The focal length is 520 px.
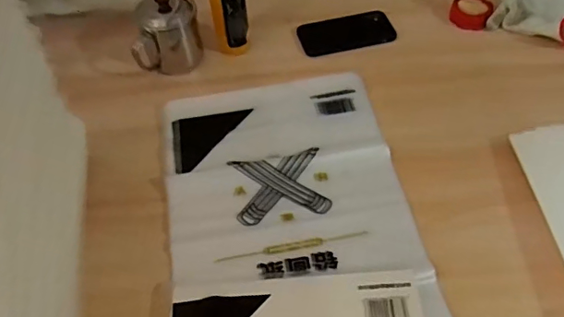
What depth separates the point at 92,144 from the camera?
2.329 ft

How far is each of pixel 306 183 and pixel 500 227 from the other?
0.230 meters

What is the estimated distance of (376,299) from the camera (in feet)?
1.743

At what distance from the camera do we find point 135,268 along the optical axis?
58.9cm

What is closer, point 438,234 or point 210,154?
point 438,234

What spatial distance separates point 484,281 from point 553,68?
0.365 meters

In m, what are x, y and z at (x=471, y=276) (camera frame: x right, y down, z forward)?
(0.206, 0.129, 0.561)

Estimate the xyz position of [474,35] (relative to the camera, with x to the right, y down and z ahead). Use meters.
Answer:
(0.299, -0.191, 0.800)

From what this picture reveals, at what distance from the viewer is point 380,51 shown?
2.595 feet

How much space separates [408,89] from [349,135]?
13.9cm

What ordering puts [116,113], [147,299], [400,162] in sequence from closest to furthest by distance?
[147,299] → [400,162] → [116,113]

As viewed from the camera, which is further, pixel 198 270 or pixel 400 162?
pixel 400 162

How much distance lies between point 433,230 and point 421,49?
32.1 cm

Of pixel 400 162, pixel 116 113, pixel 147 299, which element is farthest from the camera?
pixel 116 113

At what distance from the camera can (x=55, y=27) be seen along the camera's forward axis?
35.93 inches

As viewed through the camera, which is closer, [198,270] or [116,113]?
[198,270]

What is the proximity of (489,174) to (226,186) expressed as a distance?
32.5 cm

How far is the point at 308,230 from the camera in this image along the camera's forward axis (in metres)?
0.602

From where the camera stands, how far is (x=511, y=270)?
558 millimetres

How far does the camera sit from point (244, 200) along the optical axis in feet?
2.075

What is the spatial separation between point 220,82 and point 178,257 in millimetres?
302

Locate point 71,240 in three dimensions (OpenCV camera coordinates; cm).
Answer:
(-21.4, 8.3, 52.9)

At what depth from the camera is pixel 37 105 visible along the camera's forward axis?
52.0 cm
